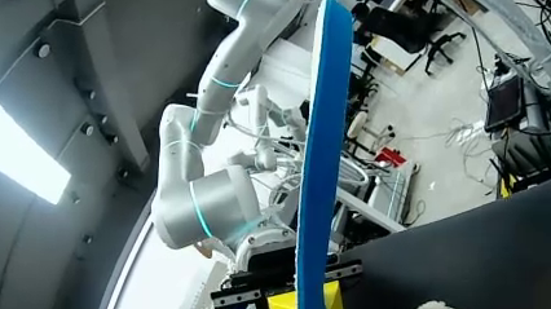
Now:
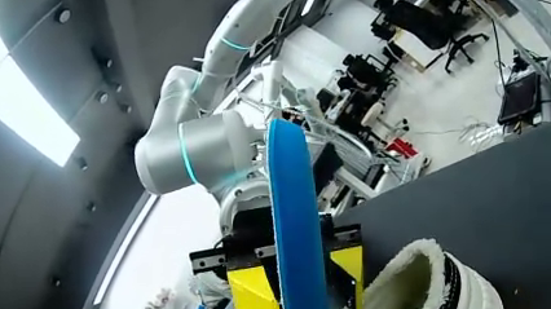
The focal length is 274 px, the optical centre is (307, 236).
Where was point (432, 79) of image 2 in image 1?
[413, 82]
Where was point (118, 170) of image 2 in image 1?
[110, 198]
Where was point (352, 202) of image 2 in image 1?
[346, 216]
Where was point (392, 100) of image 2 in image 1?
[375, 106]
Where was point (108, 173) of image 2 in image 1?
[100, 204]
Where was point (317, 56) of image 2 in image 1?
[296, 68]
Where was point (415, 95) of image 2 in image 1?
[397, 98]
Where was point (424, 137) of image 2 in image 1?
[411, 143]
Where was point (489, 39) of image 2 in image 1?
[466, 38]
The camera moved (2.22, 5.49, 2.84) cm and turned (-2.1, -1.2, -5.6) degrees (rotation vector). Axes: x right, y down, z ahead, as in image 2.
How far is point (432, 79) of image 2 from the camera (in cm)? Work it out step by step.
In image 1: (413, 82)
Lens distortion: too large to triangulate
Depth by eye ≈ 268.6 cm
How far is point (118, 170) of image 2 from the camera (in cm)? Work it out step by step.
In image 1: (110, 198)
Lens distortion: too large to triangulate
Depth by eye ≈ 344.4 cm
